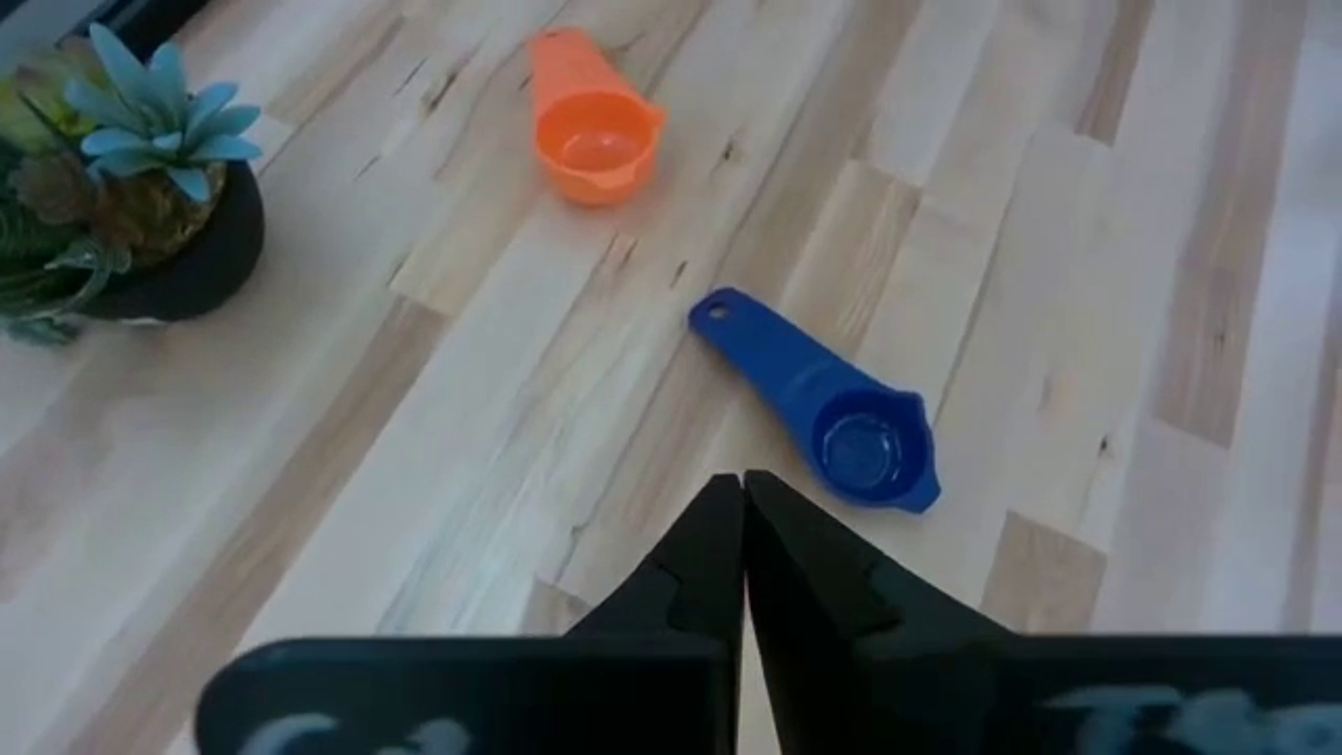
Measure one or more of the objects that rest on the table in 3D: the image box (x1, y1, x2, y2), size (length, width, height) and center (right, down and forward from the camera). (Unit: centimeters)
orange measuring scoop: [528, 27, 665, 206]; [11.1, 6.1, 2.9]; [-3.9, -13.6, 35.2] cm

